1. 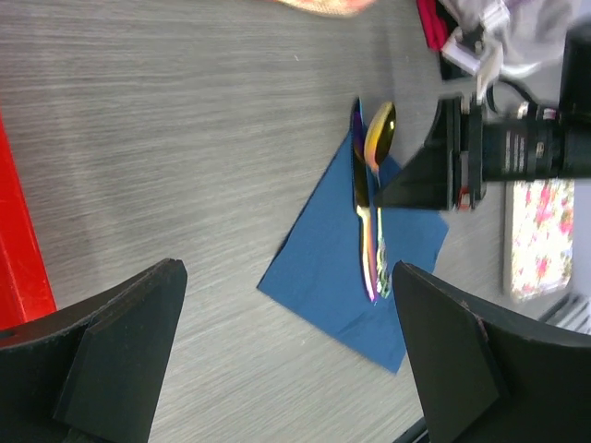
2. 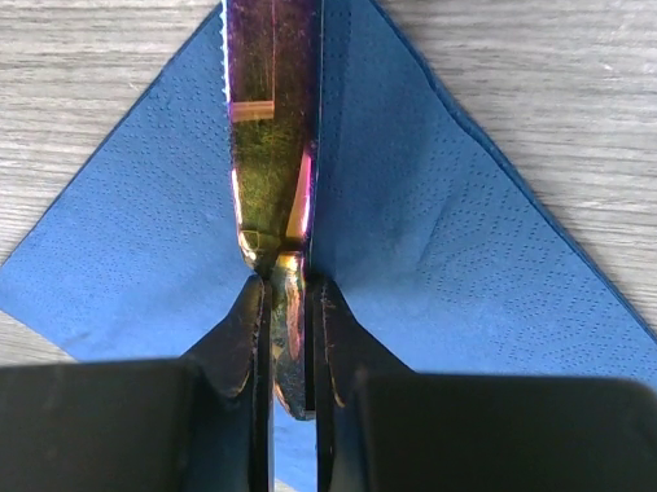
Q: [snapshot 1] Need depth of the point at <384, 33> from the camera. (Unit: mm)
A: 388
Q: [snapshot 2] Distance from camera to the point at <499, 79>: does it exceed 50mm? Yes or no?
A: Yes.
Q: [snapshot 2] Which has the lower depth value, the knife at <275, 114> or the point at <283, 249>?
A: knife at <275, 114>
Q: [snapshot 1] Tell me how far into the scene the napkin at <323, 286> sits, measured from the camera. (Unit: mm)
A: 355
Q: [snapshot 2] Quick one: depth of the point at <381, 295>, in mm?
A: 149
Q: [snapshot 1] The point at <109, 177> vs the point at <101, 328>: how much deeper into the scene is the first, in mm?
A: 166
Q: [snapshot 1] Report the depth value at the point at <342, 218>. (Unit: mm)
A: 365
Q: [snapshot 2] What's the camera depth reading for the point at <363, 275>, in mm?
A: 144
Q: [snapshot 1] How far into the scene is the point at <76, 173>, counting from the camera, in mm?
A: 238
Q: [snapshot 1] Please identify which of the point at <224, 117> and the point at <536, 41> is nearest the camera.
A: point at <224, 117>
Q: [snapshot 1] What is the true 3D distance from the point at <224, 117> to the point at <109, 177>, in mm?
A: 100
